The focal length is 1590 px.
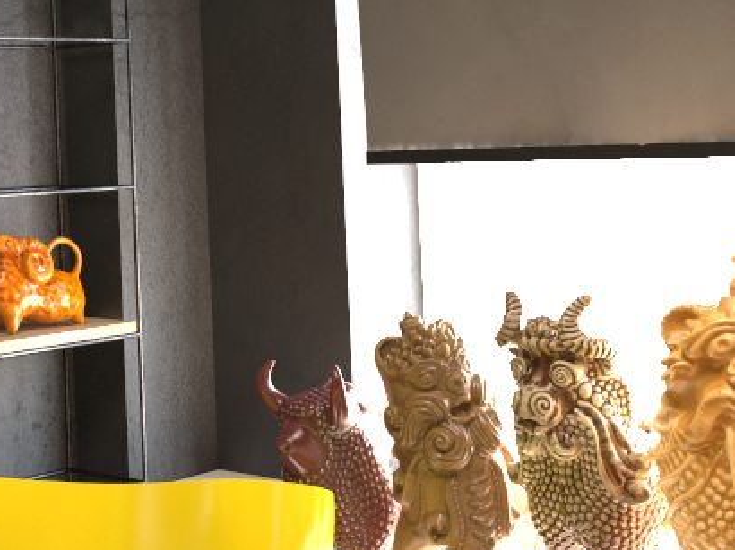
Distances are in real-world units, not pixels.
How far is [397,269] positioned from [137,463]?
759 mm

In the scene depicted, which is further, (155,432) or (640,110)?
(155,432)

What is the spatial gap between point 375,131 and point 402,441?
1.02 metres

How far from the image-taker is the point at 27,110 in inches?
145

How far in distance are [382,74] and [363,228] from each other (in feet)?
1.23

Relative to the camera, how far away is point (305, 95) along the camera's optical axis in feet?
12.1

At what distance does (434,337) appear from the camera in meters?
2.77

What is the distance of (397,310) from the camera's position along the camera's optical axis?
3808mm

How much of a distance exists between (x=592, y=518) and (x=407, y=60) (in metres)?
1.25

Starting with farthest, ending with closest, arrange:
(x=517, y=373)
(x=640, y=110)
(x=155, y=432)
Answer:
1. (x=155, y=432)
2. (x=640, y=110)
3. (x=517, y=373)

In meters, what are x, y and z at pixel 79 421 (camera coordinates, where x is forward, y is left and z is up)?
(3.84, 0.69, -0.35)

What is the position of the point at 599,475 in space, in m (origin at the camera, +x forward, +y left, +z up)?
(2.59, -0.36, -0.31)

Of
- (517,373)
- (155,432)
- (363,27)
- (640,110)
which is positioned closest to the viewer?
(517,373)

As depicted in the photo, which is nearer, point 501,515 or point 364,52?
point 501,515

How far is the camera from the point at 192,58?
3862mm

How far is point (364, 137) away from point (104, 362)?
32.0 inches

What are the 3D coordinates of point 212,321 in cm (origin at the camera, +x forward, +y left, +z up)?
(394, 38, -11)

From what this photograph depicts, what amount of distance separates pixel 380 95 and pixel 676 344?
4.29 ft

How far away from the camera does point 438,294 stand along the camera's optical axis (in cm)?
386

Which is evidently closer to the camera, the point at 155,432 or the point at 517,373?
the point at 517,373

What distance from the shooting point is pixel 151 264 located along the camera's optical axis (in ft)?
12.4

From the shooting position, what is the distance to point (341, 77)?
3626 mm

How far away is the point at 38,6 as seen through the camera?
3.70 meters
